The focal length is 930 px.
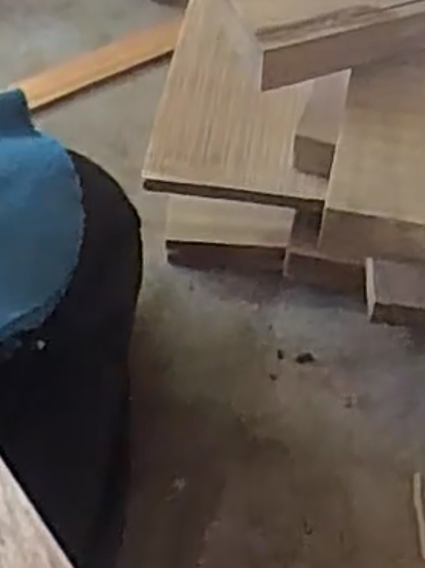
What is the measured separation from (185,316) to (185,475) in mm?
124

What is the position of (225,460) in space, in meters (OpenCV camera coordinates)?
(0.010, 0.120, 0.649)

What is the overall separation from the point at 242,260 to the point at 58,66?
0.271 meters

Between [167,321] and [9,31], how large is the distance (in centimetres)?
34.2

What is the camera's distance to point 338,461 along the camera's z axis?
0.646 meters

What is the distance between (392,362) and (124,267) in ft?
0.746

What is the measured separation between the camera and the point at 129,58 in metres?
0.841

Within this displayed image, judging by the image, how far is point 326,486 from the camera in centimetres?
63.7

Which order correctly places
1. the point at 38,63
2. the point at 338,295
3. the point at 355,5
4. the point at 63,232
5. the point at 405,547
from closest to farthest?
1. the point at 63,232
2. the point at 355,5
3. the point at 405,547
4. the point at 338,295
5. the point at 38,63

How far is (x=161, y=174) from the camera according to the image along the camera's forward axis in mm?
627

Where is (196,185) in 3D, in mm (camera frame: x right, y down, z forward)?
(-11, -66, 621)

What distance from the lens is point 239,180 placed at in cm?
62.9

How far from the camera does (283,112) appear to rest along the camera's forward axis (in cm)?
61.9

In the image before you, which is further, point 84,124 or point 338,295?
point 84,124

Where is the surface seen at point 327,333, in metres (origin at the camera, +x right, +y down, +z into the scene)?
(0.086, 0.037, 0.690)

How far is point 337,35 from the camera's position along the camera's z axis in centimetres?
54.0

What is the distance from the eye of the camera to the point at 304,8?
54.6 cm

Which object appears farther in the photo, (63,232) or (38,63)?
(38,63)

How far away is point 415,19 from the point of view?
21.43 inches

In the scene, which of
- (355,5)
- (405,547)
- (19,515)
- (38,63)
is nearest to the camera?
(19,515)

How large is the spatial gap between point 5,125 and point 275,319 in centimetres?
25.8

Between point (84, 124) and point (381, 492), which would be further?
point (84, 124)

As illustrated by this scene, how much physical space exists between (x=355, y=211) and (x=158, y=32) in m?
0.419
